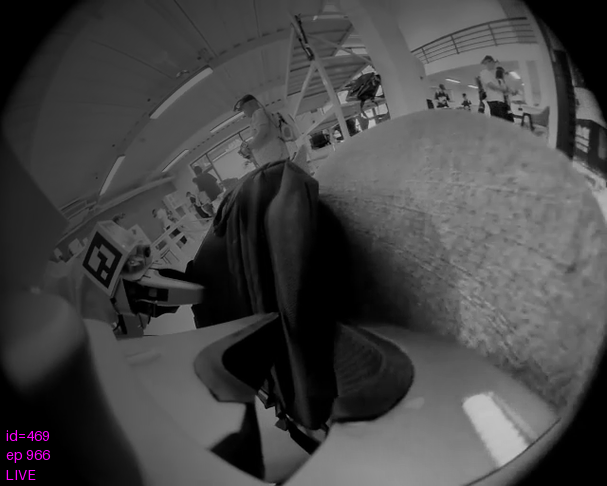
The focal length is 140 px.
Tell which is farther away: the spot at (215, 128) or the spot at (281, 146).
the spot at (215, 128)
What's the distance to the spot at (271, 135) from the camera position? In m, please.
1.33 meters
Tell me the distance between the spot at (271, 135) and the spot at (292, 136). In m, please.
0.27 meters
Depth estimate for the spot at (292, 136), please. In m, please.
1.46 meters
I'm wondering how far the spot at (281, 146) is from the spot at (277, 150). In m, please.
0.07 meters
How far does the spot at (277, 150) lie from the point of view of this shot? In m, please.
1.44 meters
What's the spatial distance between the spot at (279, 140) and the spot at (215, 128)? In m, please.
3.56 meters
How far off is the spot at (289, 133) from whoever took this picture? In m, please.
1.42 meters
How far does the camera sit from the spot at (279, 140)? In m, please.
1.39 meters
